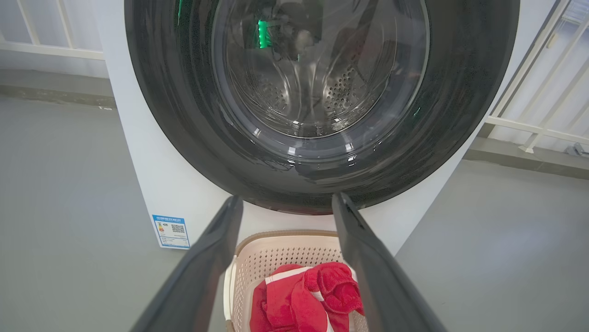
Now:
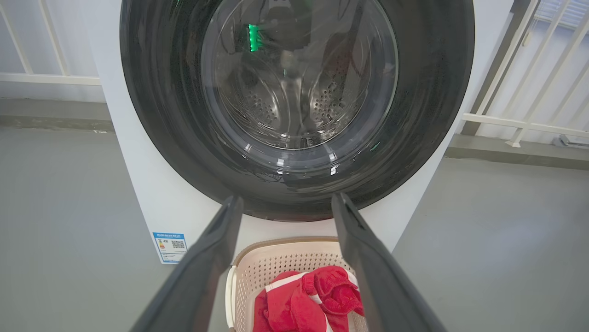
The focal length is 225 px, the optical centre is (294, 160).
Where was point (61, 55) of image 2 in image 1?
[69, 27]
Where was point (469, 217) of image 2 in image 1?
[476, 221]
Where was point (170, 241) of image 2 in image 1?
[170, 225]
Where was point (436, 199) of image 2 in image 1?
[444, 201]
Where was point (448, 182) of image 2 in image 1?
[457, 184]
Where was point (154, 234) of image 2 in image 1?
[154, 216]
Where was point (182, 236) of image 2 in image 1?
[182, 220]
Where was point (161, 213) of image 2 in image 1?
[162, 196]
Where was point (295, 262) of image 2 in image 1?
[297, 255]
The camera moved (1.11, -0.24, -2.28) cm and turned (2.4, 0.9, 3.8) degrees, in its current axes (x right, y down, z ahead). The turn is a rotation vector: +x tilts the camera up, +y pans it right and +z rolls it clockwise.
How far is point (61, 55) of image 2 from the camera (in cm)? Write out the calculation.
Same point in image 1: (69, 27)
Lens distortion: too large to triangulate
Depth by eye ≈ 82.6 cm
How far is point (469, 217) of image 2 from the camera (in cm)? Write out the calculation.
Same point in image 1: (476, 221)
Lens distortion: small
With the camera's turn undone = (476, 221) rotated by (-2.4, -0.9, -3.8) degrees = (476, 218)
Parallax in x = 476 − 469 = 7 px, too small to triangulate
Depth by eye ≈ 79.5 cm
